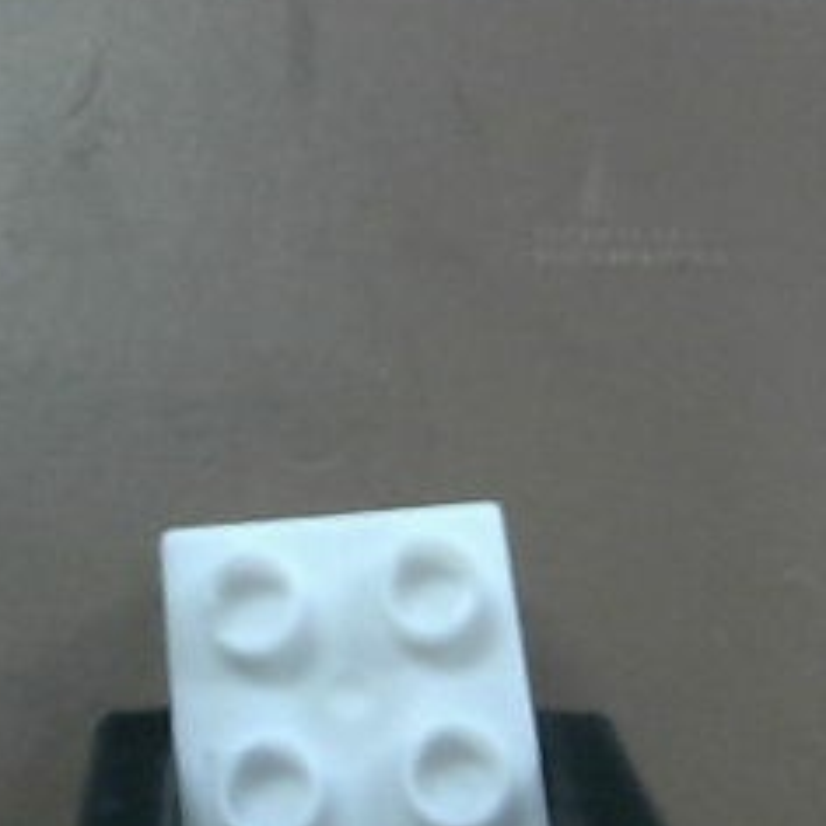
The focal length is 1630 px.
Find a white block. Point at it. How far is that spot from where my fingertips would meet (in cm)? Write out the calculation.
Where the fingertips would meet: pixel (350, 813), depth ≈ 16.0 cm
White block: pixel (351, 715), depth ≈ 14.4 cm
Forward = object depth − fingertip depth = 14.4 − 16.0 = -1.6 cm
Right of the fingertips ≈ -0.1 cm
Down from the fingertips ≈ -1.4 cm
Total distance = √(forward² + right² + down²) = √((-1.6)² + (-0.1)² + (-1.4)²) = 2.1 cm
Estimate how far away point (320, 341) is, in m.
0.18
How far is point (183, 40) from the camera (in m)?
0.20
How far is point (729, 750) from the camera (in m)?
0.16
